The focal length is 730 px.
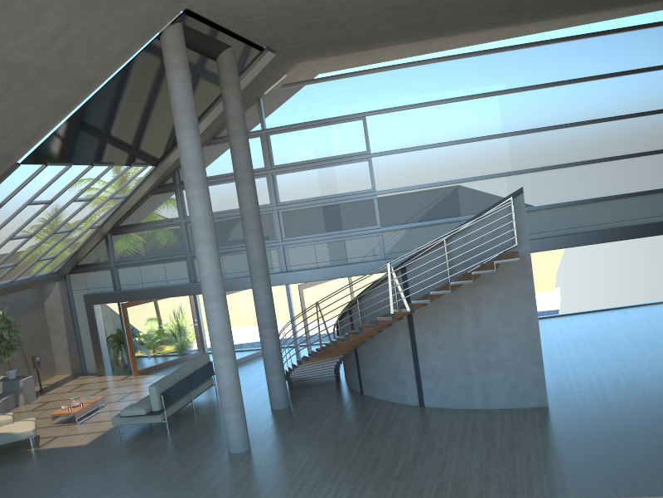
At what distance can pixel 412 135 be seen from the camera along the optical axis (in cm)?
1731

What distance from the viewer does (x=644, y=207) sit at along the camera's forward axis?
56.1 ft

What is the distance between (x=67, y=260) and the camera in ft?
63.5

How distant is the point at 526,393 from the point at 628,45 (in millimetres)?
9128

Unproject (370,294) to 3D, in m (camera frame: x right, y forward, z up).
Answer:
(0.72, 13.62, -0.84)

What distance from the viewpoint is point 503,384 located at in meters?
12.2

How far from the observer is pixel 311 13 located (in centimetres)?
1297

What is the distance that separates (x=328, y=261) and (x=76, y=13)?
948 cm

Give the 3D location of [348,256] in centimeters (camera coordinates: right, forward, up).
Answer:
(41, 1778, -19)

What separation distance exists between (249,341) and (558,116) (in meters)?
9.47

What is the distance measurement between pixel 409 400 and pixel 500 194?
6.23 meters

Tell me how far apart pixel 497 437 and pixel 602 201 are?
821 centimetres

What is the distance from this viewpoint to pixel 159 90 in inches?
528

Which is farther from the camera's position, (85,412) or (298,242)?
(298,242)

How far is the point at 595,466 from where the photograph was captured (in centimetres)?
947

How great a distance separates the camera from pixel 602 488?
879 centimetres

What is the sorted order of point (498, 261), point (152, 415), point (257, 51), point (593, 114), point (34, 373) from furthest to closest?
point (34, 373)
point (593, 114)
point (257, 51)
point (152, 415)
point (498, 261)

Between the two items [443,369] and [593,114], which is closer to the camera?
[443,369]

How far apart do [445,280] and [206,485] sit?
5.09 m

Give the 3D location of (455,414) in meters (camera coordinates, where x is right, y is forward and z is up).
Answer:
(2.10, 12.37, -2.80)

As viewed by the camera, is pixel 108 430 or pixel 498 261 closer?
pixel 498 261

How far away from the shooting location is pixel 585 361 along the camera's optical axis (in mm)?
14517

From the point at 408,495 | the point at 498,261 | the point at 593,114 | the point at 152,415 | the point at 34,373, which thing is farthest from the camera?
the point at 34,373
